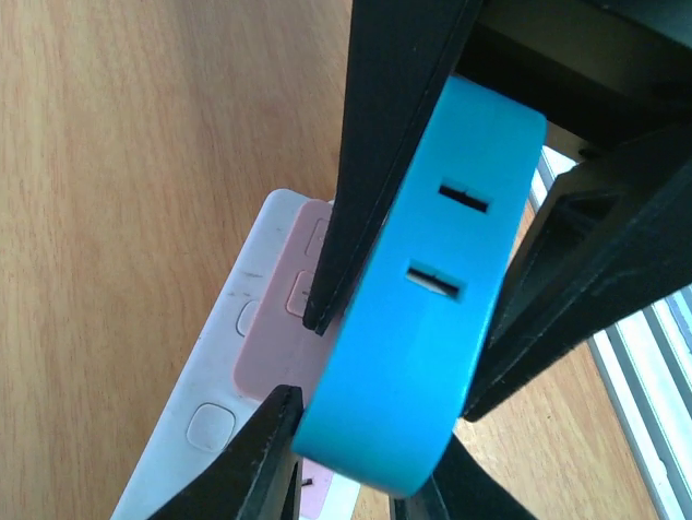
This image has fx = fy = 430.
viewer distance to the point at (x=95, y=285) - 18.8 cm
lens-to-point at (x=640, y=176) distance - 7.7 cm
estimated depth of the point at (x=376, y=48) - 6.8 cm
